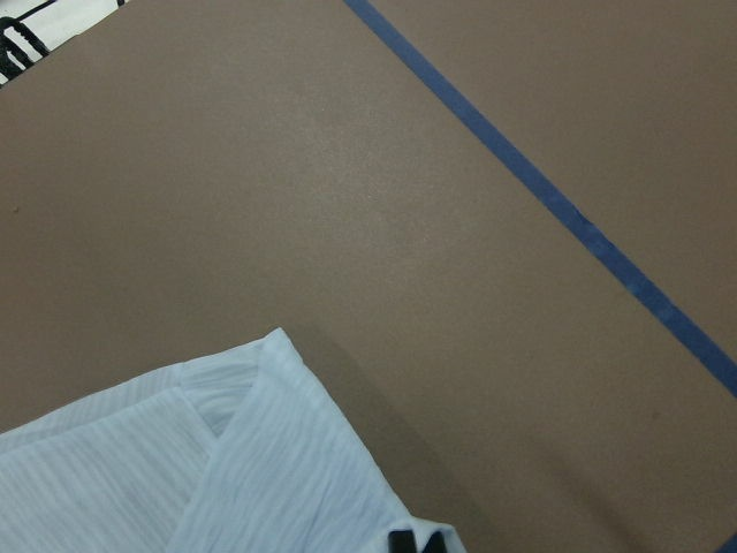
Question: Work out how far the point at (211, 515) is from the camera's viewpoint. (Unit: cm)
Answer: 22.1 centimeters

Question: What is the Euclidean distance between the point at (293, 292) and the point at (39, 252)? (Unit: cm)
Answer: 13.9 centimeters

Question: Does the camera see the point at (39, 252) at a greater distance than the point at (191, 433)? Answer yes or no.
Answer: yes

Question: If I drew a straight line from the point at (211, 515) to the point at (485, 431), how long would it be? (Unit: cm)
Answer: 11.9 centimeters

